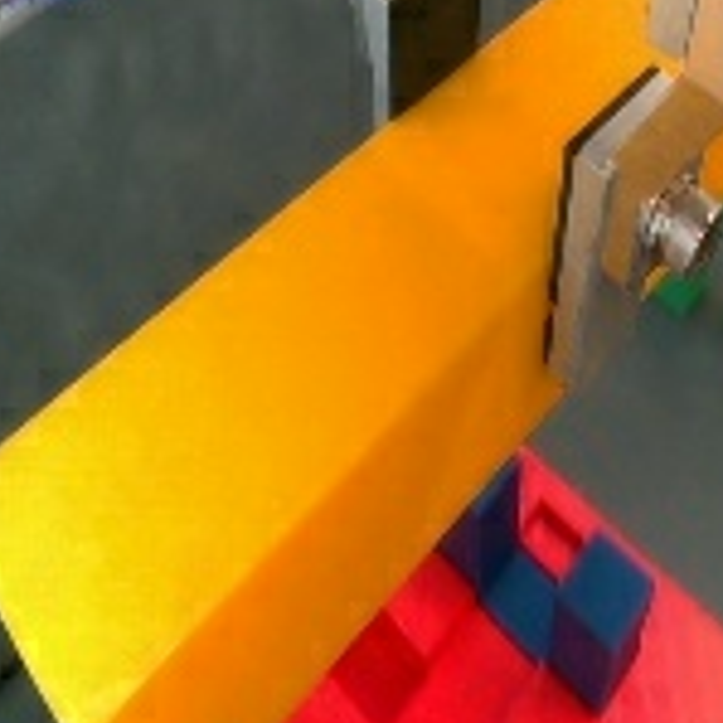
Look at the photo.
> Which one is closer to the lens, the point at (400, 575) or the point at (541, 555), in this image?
Closer: the point at (400, 575)
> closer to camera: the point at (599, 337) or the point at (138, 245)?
The point at (599, 337), it seems.
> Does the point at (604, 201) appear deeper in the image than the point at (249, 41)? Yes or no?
no
